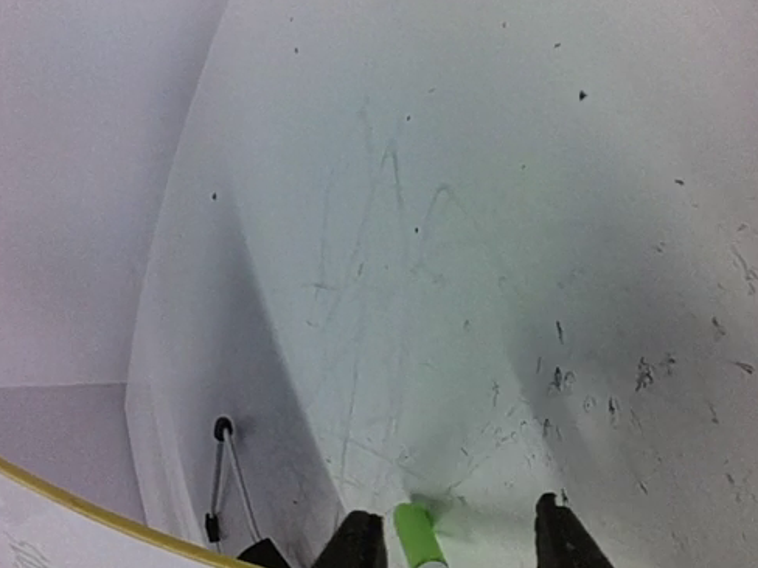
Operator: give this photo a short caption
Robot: scuffed pale surface seen from a gripper
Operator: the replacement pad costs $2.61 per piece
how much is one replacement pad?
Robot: $2.61
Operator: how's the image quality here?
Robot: a bit soft and grainy
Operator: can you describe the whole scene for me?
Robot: a pale, whitish surface fills most of the view, covered in dark specks, scuffs and faint scribbled lines. at the bottom there's a bright green rounded tip between two dark gripper fingers. off to the left are a thin v-shaped pair of rods with black ends and a curved yellow edge.
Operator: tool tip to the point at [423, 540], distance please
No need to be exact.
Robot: 8 centimeters
